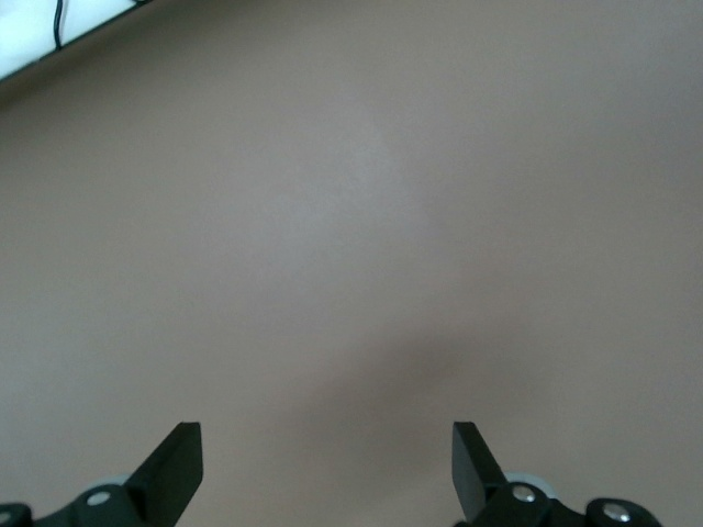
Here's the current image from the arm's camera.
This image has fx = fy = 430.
> How far is the surface at (70, 253) located from the surface at (511, 245)? In meters, please. Roughly is fine. Number only.
0.56
> How far apart are the surface at (375, 435) and the surface at (290, 388) in real space, point to point? In meters, please. Roughly is fine. Number only.
0.12
> Depth estimate for the surface at (60, 335), please. In meters, please. Roughly is fine. Number only.
0.54
> Which lies at a shorter distance from the camera: the surface at (511, 245) or the surface at (197, 463)?
surface at (197, 463)
> How far is the surface at (70, 253) from where the picture was taken? In meters, please. Roughly is fine. Number only.
0.54
> How far would I have to move to get from the surface at (60, 335) to the surface at (638, 433) in a straight line? In meters, please. Roughly is fine. Number only.
0.75
